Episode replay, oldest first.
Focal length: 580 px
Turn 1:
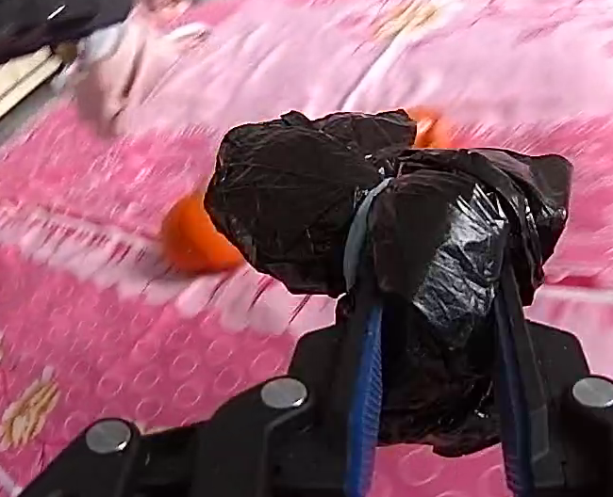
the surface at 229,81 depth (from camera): 54.6cm
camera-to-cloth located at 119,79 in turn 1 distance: 22.7cm
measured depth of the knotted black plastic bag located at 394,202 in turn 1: 12.1cm
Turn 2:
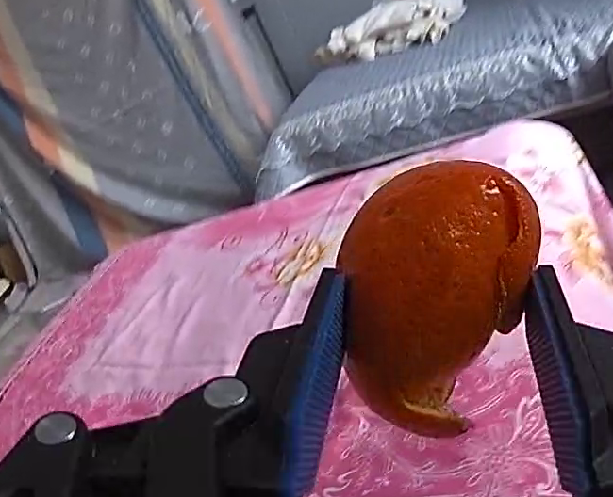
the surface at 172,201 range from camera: 237.8cm
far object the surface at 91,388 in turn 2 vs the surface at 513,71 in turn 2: the surface at 513,71 in turn 2
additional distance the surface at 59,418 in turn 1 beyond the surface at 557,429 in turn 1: 20.2cm
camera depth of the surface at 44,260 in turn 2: 285.9cm
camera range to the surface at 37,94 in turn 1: 283.5cm
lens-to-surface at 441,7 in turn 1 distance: 51.1cm
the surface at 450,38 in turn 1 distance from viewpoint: 44.9cm
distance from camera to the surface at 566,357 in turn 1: 9.1cm
